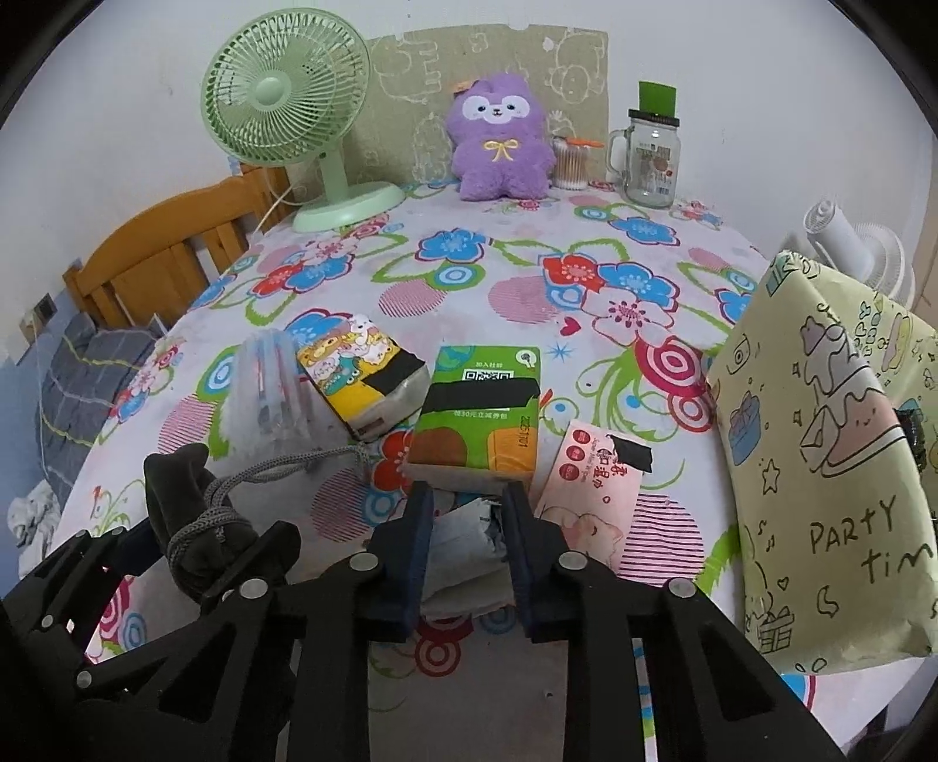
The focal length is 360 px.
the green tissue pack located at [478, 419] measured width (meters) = 0.05
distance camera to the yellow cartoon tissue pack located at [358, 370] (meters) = 0.18
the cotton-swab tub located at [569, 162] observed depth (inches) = 17
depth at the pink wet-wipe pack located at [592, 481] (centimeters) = 14
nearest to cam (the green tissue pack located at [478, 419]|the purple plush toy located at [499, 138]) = green tissue pack
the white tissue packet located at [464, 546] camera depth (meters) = 0.11
